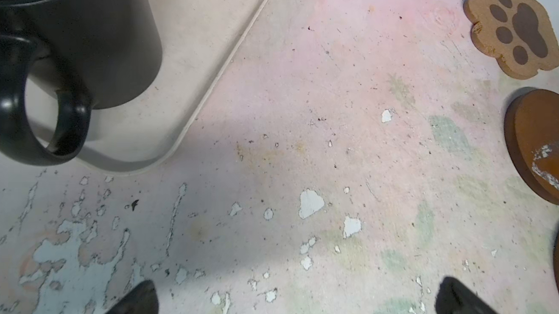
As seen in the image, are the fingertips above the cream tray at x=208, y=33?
no
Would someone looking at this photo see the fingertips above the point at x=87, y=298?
yes
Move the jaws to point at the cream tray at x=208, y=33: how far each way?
left 2.8 inches and up 1.7 inches
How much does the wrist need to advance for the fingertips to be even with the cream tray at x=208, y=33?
6.6 inches
